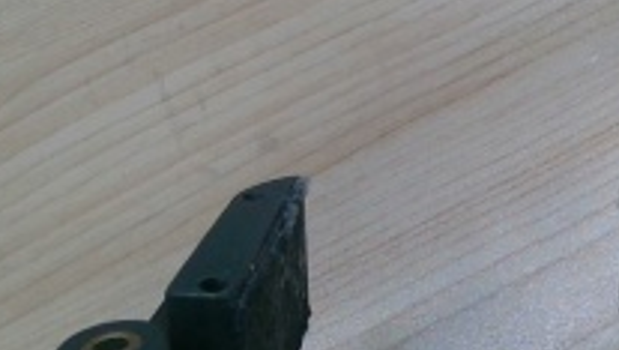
* **point (67, 34) z distance from camera:** 0.210 metres
* **point (67, 34) / point (222, 294) distance:** 0.161 metres
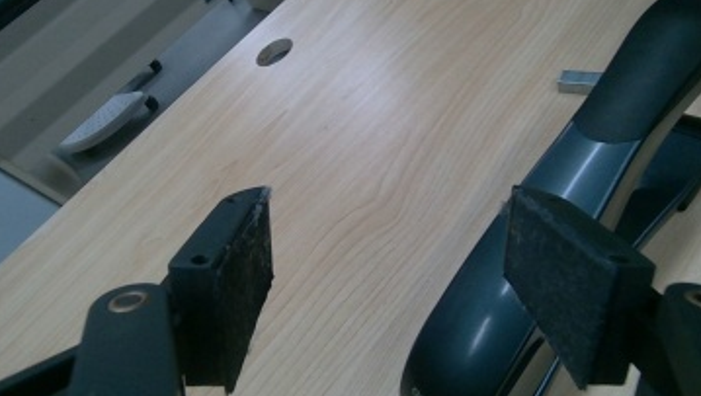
* **point (506, 51) z distance from camera:** 0.350 metres
* **point (370, 24) / point (506, 51) distance:** 0.166 metres
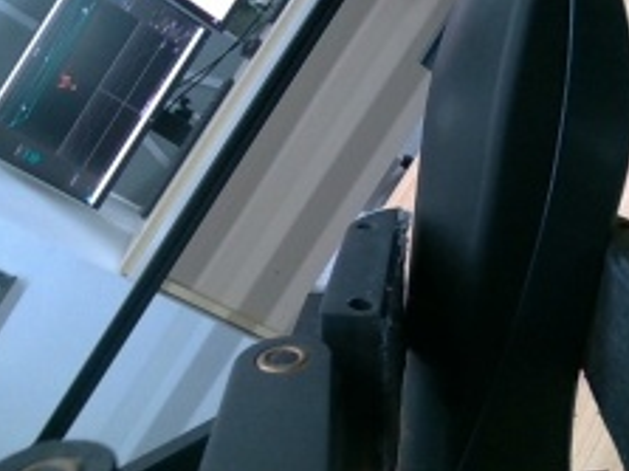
* **point (551, 46) z distance from camera:** 0.073 metres
* **point (616, 325) / point (579, 198) distance:** 0.018 metres
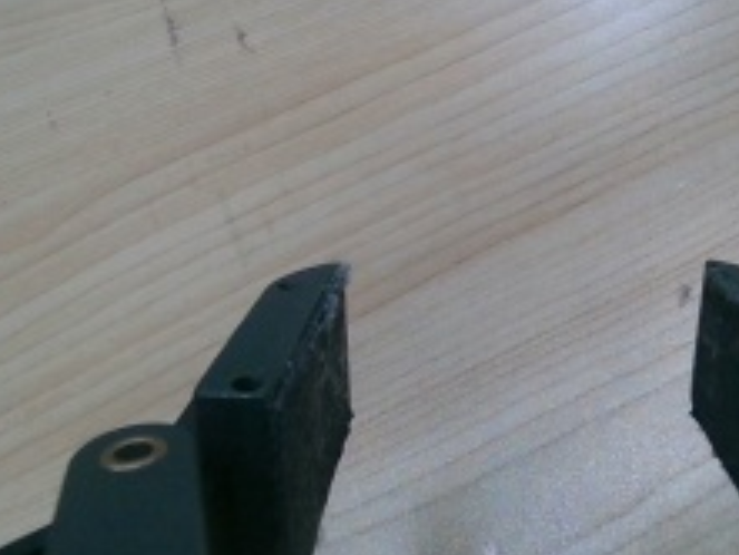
* **point (463, 376) z distance from camera:** 0.157 metres
* **point (366, 71) / point (5, 325) distance:** 0.119 metres
